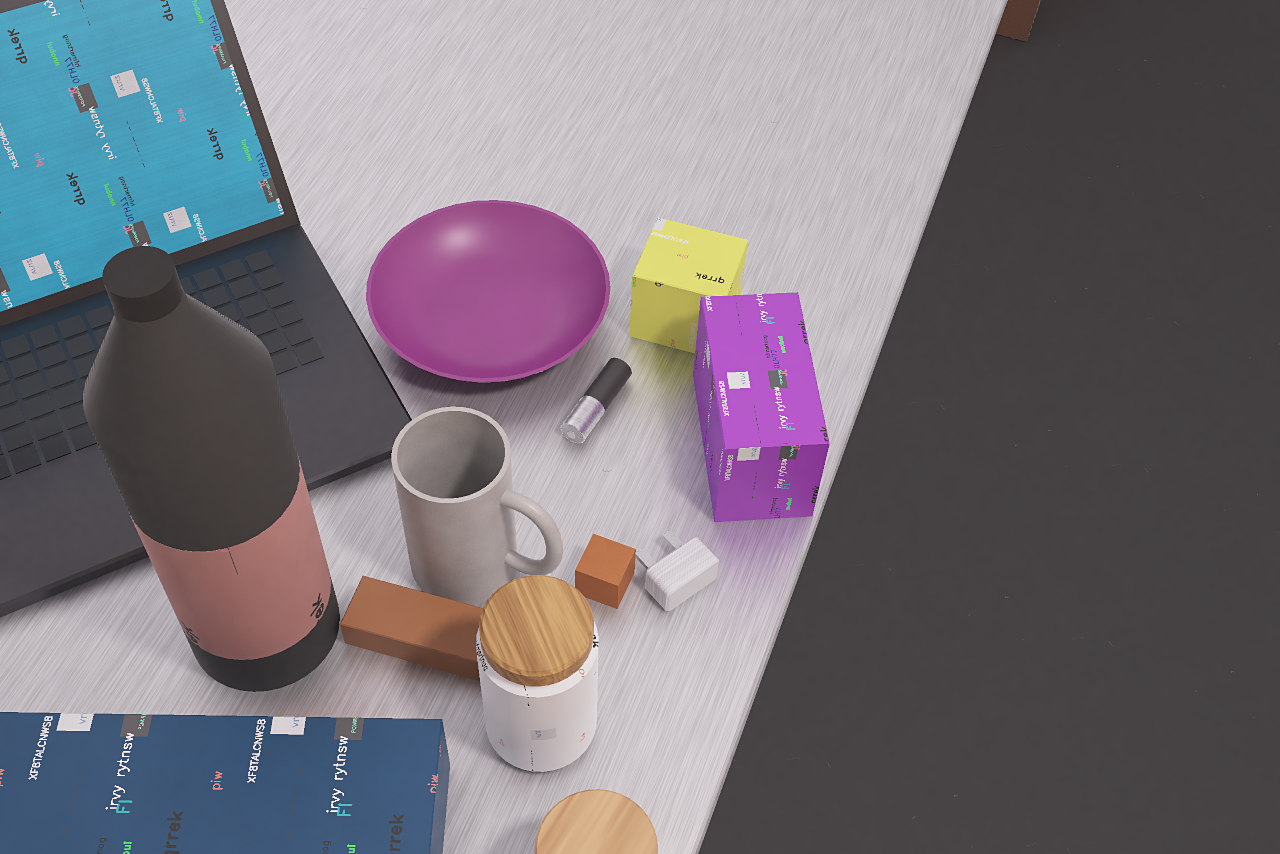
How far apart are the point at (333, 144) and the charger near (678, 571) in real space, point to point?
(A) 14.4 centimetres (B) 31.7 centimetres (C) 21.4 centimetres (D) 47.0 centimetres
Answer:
(D)
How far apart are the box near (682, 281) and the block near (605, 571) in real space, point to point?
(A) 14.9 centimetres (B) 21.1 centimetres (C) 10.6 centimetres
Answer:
(B)
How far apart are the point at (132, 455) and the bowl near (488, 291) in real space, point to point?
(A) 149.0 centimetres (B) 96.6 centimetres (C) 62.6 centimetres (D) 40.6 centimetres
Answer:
(D)
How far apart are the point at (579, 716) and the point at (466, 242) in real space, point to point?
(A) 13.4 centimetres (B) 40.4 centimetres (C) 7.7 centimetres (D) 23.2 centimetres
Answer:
(B)
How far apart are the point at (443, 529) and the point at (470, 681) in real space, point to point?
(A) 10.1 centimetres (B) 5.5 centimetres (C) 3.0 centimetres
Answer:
(A)
